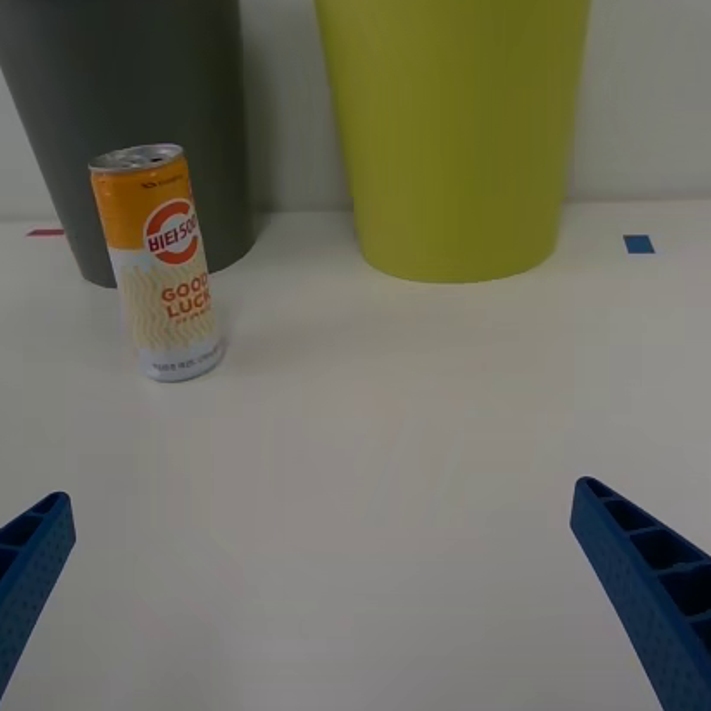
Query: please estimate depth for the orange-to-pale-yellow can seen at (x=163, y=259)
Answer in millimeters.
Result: ~373 millimeters.
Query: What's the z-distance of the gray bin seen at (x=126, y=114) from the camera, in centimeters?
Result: ~48.5 centimeters.
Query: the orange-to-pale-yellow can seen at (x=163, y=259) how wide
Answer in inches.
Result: ~2.0 inches.
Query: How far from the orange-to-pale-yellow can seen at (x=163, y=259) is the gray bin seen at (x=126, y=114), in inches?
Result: ~6.6 inches.
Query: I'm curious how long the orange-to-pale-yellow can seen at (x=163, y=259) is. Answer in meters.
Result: ~0.140 meters.
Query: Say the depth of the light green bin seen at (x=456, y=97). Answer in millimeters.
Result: ~433 millimeters.
